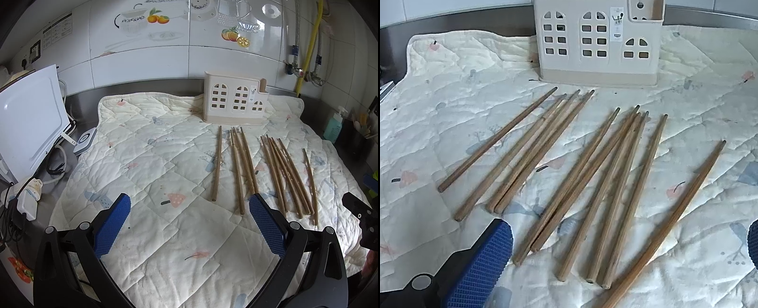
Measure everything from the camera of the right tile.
1. From where this photo was taken, how far away is the point at 548,176? Reply in plain English.
The camera is 292 millimetres from the point at 548,176.
2. How far into the scene is the quilted cream cloth at 723,291, counting from the camera? Reply in plain English.
About 174 millimetres from the camera.
3. At what distance from the camera does the point at 437,41 appear? Reply in plain English.
Its depth is about 534 millimetres.
4. What's the camera depth reading for the point at 402,126? Reply in plain English.
The camera is 398 millimetres from the point at 402,126.
